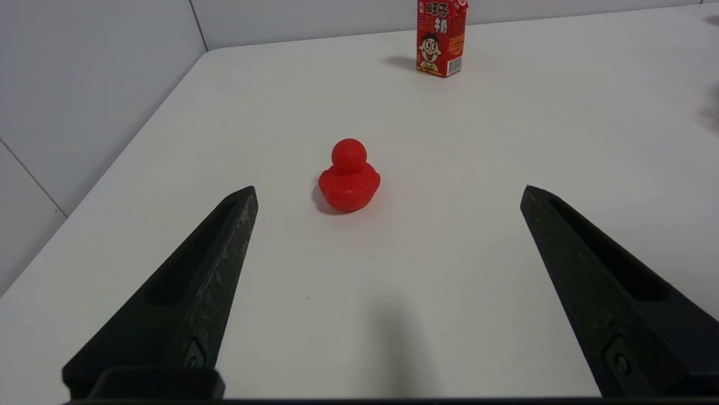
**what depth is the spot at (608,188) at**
about 27.2cm

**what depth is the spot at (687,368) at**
about 6.3cm

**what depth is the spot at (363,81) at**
about 45.1cm

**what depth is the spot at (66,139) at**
about 31.1cm

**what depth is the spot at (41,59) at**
about 29.3cm

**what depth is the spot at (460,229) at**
about 25.2cm

